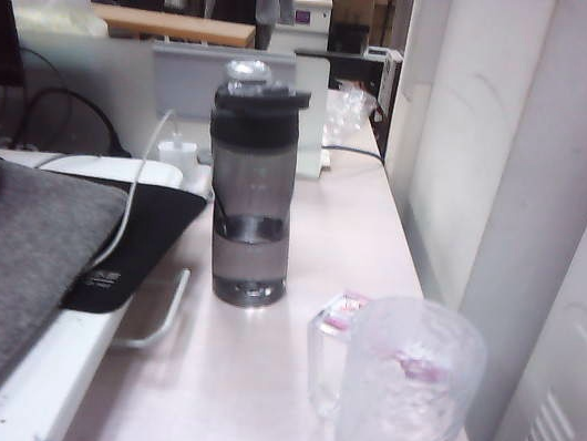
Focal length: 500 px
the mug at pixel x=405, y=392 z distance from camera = 28 cm
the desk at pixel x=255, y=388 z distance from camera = 38 cm
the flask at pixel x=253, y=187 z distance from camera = 41 cm
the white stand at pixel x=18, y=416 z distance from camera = 27 cm
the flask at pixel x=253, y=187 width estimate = 7 cm
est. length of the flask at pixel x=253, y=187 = 21 cm
